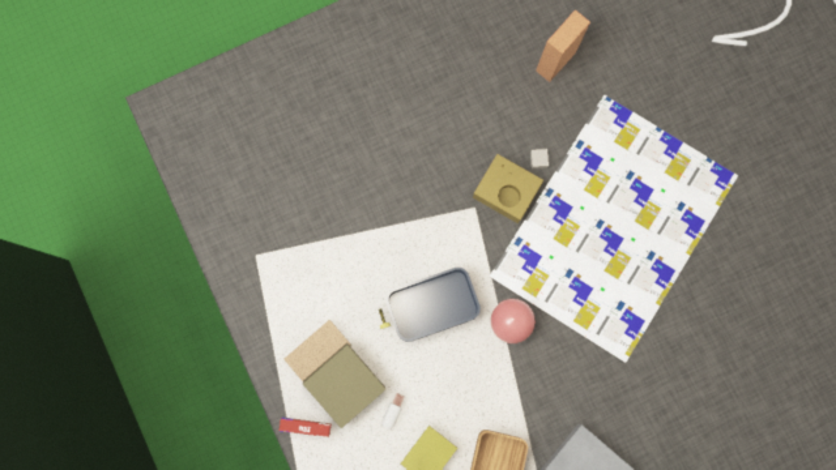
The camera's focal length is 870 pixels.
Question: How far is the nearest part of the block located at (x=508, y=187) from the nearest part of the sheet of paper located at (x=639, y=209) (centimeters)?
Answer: 0.6

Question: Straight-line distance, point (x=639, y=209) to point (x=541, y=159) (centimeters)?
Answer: 14.8

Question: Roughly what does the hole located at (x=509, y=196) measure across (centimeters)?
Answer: 3.0

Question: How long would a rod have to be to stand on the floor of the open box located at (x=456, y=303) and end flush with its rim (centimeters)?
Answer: 3.1

